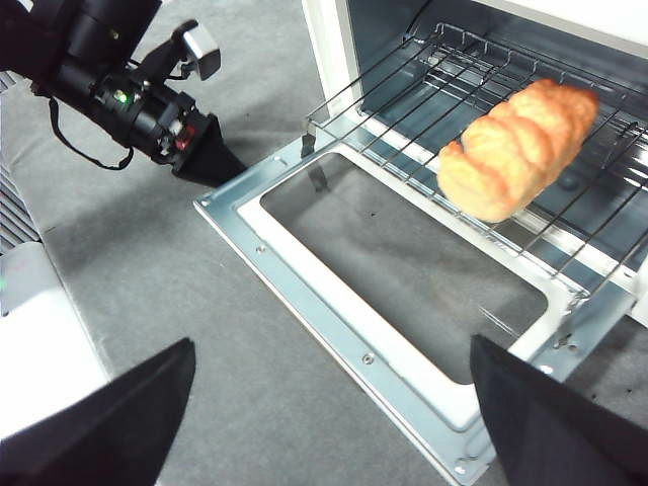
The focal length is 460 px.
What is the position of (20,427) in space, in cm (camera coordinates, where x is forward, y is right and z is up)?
(35.7, -24.4, -14.6)

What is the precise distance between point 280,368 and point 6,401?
0.233 metres

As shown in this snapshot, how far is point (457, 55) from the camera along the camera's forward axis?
17.54 inches

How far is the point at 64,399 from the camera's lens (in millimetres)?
364

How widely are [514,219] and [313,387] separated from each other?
190 millimetres

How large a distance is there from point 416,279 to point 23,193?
0.465 m

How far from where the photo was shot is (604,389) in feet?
0.966

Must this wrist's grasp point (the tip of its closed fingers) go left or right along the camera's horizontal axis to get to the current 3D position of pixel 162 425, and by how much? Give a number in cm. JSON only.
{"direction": "left", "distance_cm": 3.9}

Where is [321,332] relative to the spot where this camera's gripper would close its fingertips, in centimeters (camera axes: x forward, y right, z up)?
(17.9, -0.8, -3.1)

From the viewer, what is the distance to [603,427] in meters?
0.077

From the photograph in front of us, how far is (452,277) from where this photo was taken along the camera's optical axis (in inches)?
14.25

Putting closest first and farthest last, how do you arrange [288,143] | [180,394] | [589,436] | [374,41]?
[589,436] → [180,394] → [374,41] → [288,143]

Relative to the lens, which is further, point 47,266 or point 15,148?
point 15,148

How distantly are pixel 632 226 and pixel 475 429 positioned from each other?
0.204m

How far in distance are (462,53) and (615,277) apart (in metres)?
0.263

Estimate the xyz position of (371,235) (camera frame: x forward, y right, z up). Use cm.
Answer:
(40.2, 3.4, 0.5)

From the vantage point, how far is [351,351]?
0.293 meters

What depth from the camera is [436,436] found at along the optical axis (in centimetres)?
25.6

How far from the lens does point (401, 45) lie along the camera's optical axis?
1.370 ft

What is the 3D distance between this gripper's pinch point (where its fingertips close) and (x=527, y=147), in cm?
19.8

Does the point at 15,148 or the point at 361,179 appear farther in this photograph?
the point at 15,148

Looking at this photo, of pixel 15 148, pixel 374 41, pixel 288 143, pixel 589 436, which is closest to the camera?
pixel 589 436

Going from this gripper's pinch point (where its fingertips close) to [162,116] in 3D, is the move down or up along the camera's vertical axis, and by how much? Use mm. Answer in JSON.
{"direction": "up", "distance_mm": 127}

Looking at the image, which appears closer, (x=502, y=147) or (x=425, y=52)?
(x=502, y=147)

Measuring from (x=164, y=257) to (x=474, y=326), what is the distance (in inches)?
11.20

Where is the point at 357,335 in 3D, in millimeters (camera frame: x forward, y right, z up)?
(300, 17, -62)

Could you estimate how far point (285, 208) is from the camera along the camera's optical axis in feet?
1.446
